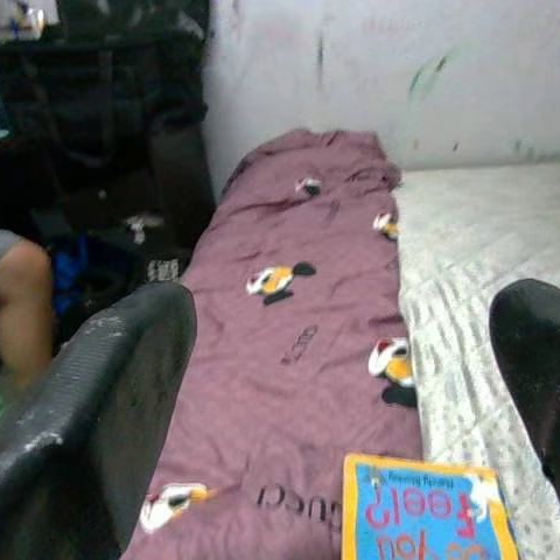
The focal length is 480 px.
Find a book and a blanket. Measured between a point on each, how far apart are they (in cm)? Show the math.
Book: at (425, 511), depth ≈ 43.8 cm
Blanket: at (289, 303), depth ≈ 80.1 cm
Offset in the image plane ≈ 22.5 cm
Depth offset = 80.1 - 43.8 = 36.3 cm
Distance = sqrt(offset in the image plane^2 + depth offset^2) = sqrt(22.5^2 + 36.3^2) = 42.7 cm
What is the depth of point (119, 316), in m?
0.077
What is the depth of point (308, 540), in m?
0.408
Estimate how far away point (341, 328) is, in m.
0.717
